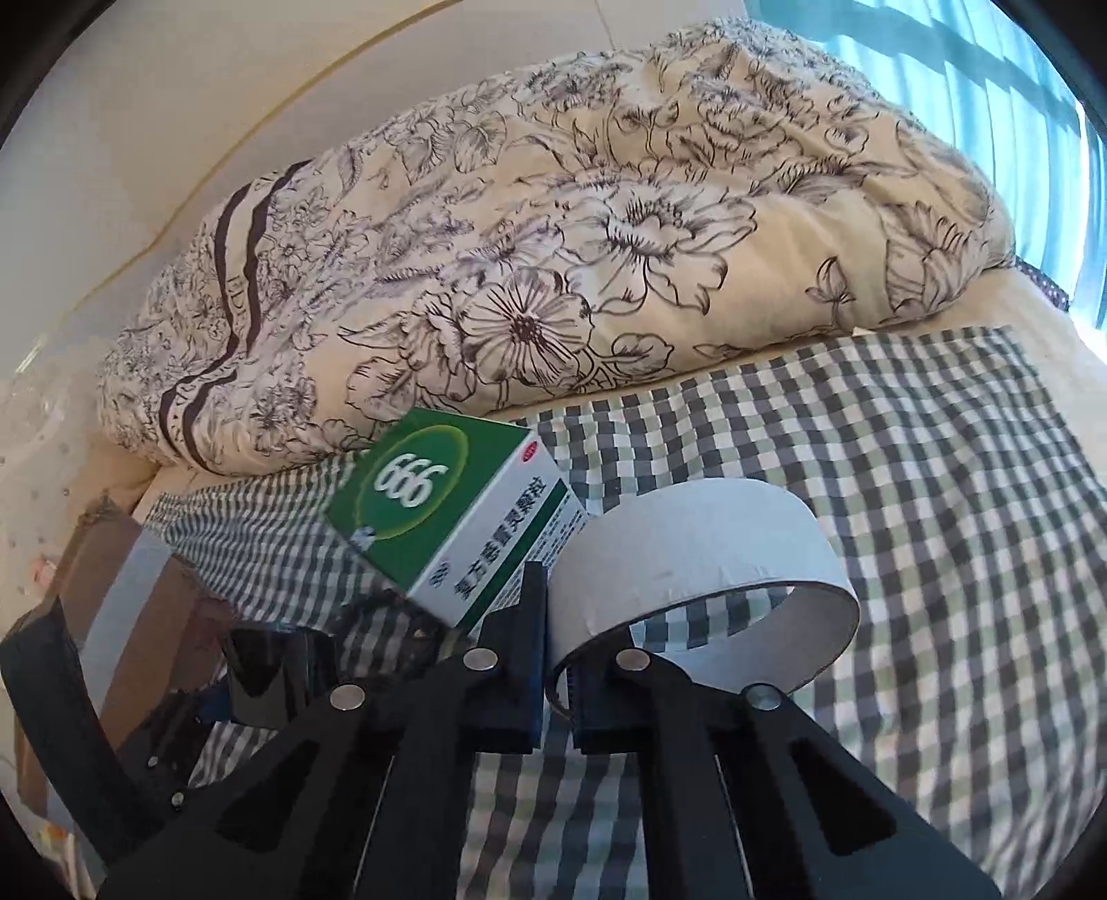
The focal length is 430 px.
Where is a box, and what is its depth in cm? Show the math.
Location: (451, 501)
Edges: (388, 577), (533, 433)
Size in pixels = sqrt((533 - 388)^2 + (577 - 433)^2) = 204 px
True size: about 7.3 cm
Depth = focal length * true size / size in pixels = 430 * 7.3 / 204 = 15.4 cm
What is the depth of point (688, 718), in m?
0.061
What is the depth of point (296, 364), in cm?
35.2
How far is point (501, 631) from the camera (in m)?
0.093
